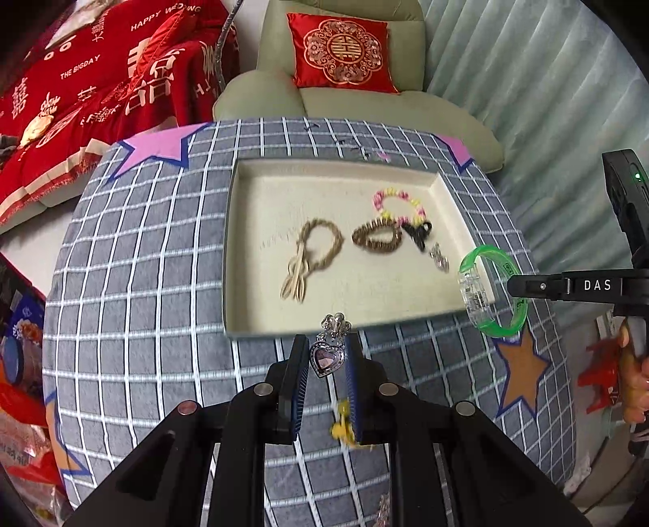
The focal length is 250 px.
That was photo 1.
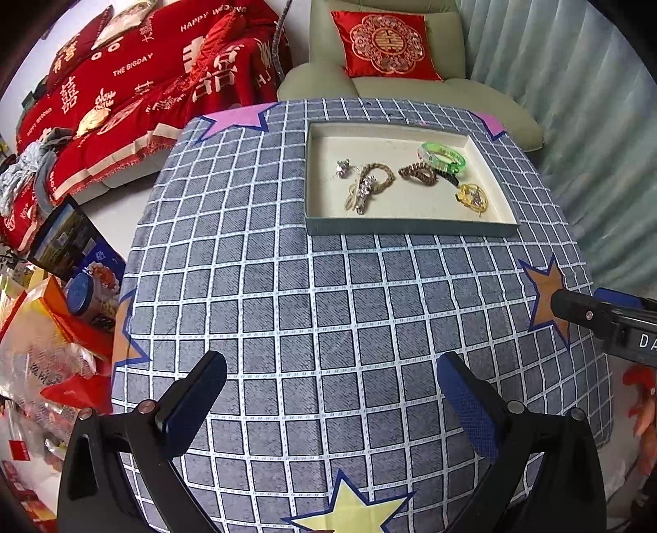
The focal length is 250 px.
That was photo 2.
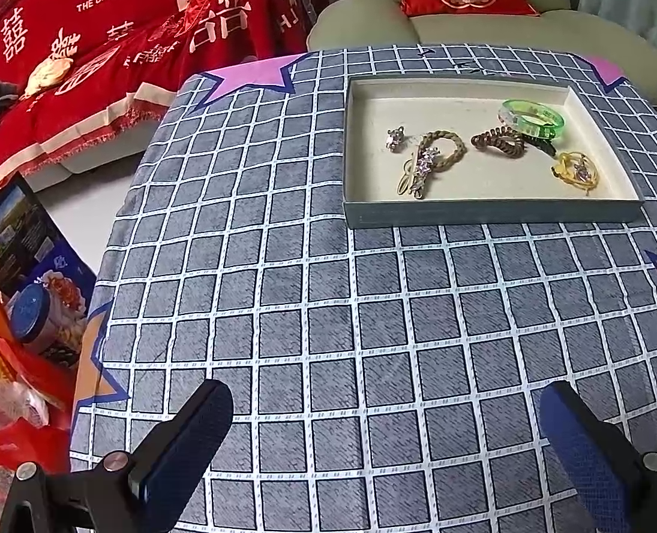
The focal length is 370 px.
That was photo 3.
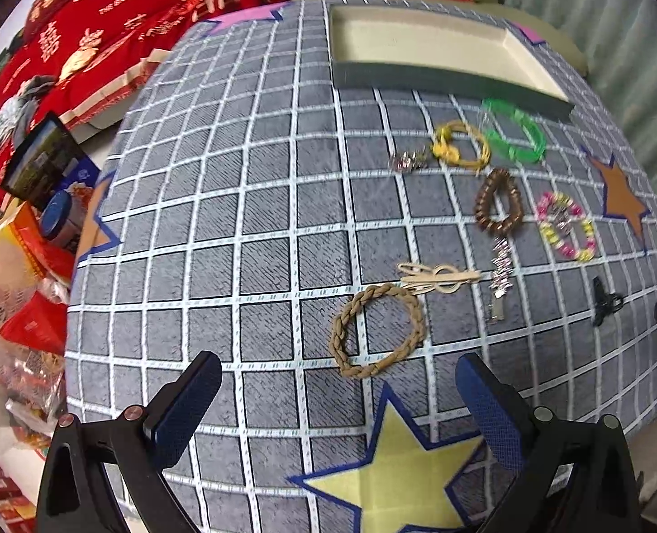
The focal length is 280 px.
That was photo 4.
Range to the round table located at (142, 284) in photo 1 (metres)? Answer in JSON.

{"answer_m": 0.207}

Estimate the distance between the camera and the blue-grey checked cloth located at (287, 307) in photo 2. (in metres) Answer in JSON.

{"answer_m": 0.258}

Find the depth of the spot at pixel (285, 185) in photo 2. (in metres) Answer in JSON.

{"answer_m": 0.329}

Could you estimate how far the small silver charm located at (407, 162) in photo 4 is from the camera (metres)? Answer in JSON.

{"answer_m": 0.197}

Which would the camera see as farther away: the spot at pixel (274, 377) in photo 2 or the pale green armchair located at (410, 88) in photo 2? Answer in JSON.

{"answer": "pale green armchair located at (410, 88) in photo 2"}

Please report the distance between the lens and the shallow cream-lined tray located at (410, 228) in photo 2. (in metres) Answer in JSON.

{"answer_m": 0.283}

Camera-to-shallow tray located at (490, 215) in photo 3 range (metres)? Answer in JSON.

{"answer_m": 0.290}

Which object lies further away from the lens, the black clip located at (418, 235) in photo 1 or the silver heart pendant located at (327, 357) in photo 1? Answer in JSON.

{"answer": "black clip"}

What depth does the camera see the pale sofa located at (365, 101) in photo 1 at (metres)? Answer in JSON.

{"answer_m": 0.680}

